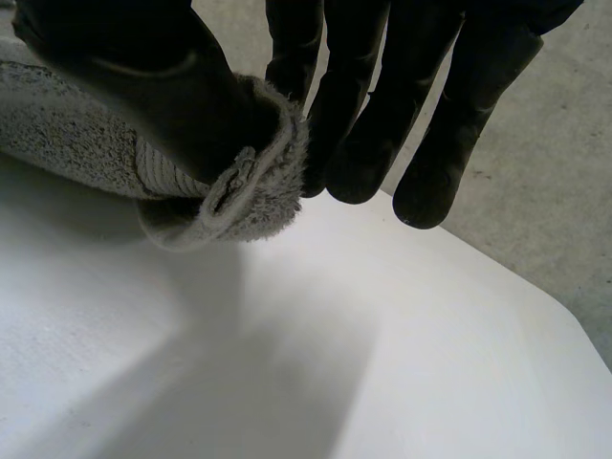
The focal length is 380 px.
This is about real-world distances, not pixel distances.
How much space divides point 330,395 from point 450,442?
0.077m

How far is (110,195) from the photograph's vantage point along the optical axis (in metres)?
0.253

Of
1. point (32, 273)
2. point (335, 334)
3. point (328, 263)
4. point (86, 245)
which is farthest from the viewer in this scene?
point (328, 263)

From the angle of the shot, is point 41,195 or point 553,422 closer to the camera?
point 41,195

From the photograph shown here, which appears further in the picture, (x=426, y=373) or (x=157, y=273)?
(x=426, y=373)

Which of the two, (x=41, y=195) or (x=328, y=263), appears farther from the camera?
(x=328, y=263)

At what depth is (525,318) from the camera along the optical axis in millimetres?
452

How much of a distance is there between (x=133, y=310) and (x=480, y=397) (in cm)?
23.5

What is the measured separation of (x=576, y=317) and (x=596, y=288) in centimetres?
6.4

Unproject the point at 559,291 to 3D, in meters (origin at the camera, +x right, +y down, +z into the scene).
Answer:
(0.421, 0.106, 0.611)

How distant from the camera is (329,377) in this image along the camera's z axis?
0.209 metres

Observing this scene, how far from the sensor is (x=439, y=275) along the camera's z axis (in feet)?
1.402

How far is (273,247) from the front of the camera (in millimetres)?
300

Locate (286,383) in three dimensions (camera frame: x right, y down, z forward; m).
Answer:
(-0.008, 0.080, 0.190)

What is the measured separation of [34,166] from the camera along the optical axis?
23.9cm

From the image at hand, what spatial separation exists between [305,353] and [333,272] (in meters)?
0.107

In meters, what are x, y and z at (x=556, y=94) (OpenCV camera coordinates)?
(0.374, -0.195, 0.550)

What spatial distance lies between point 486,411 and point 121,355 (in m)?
0.231

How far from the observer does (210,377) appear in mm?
173

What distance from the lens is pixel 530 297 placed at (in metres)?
0.543

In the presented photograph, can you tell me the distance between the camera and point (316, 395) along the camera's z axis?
19.3 cm

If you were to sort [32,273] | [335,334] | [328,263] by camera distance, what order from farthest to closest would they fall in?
[328,263] → [335,334] → [32,273]

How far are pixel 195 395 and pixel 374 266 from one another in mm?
234
